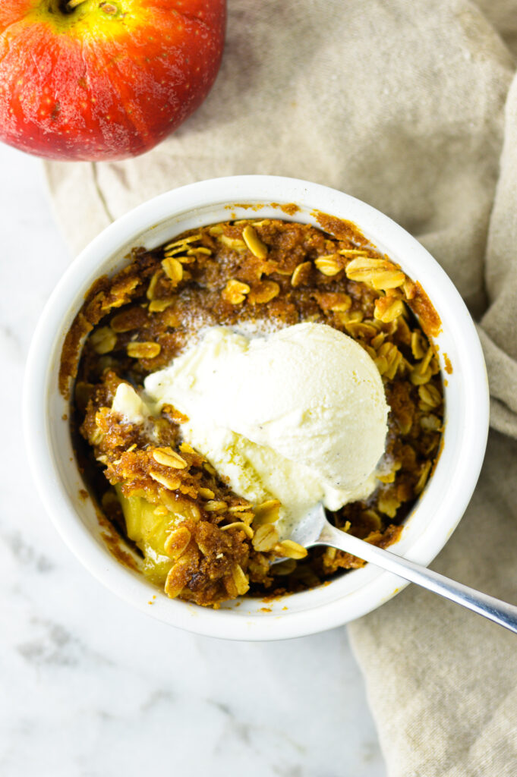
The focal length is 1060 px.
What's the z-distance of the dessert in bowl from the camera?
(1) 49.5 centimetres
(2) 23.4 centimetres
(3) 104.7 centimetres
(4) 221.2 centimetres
2
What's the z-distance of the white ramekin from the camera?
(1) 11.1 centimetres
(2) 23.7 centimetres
2
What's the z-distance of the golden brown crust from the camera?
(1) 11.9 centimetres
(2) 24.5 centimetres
2
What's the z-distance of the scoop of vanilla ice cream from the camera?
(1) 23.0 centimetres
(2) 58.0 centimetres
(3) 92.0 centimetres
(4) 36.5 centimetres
1
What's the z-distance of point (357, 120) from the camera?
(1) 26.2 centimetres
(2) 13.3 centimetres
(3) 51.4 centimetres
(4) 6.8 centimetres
1
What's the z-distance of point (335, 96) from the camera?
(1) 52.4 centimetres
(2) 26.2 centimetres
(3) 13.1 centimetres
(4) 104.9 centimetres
2
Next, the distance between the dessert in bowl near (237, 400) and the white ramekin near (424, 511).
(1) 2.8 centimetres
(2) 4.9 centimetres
2
